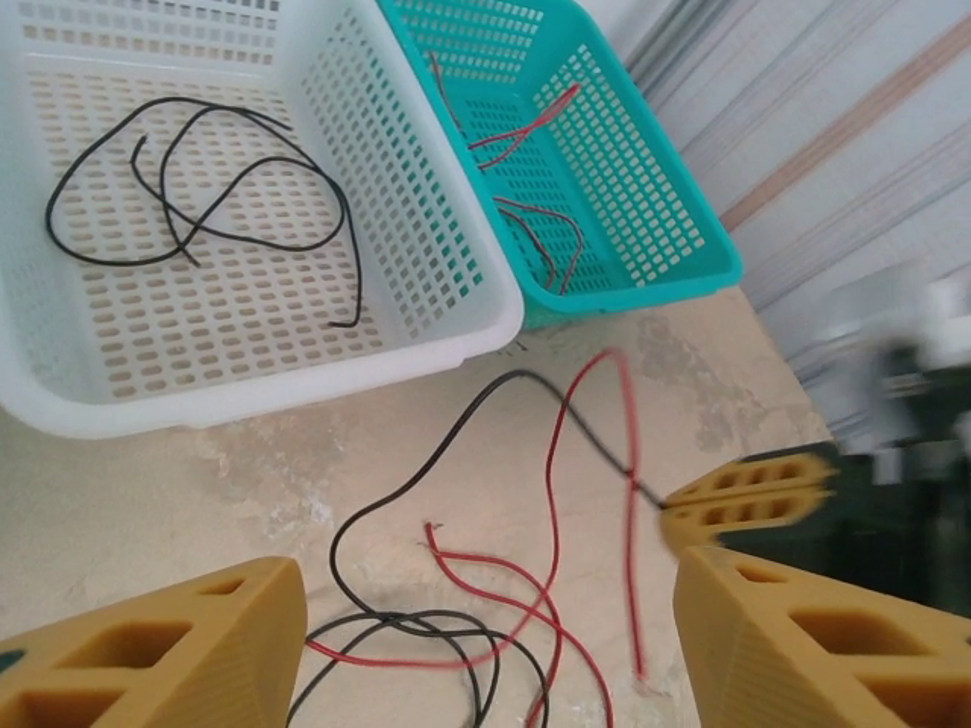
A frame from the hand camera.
Say whether the white basket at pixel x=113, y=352 is less than 40 cm from the pincer tips. Reply YES or NO.
YES
